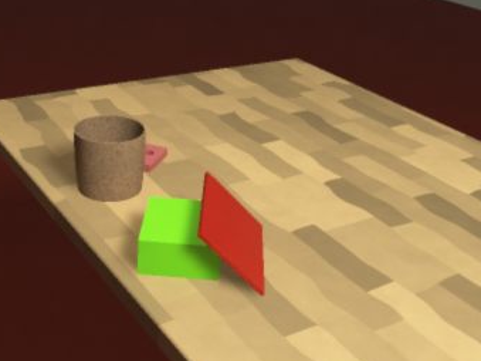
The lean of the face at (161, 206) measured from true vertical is 90°.
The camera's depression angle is 27°.
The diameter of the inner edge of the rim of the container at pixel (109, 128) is 0.097 metres.
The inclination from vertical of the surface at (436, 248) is 90°.
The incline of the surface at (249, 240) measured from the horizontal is 43°.
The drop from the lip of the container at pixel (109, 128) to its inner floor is 0.085 metres.
